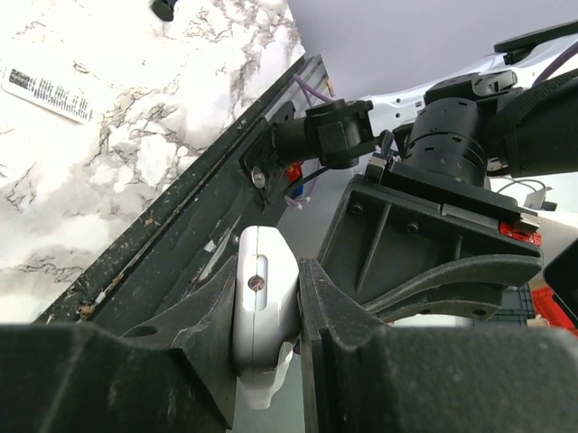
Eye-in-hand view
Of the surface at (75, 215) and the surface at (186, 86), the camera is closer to the surface at (75, 215).
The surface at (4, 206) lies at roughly 22.8 centimetres from the camera.
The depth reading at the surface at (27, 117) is 24.5 centimetres.
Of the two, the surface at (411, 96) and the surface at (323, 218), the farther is the surface at (323, 218).
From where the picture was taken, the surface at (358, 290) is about 16.4 centimetres away.
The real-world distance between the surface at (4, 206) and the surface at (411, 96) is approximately 42.8 centimetres.
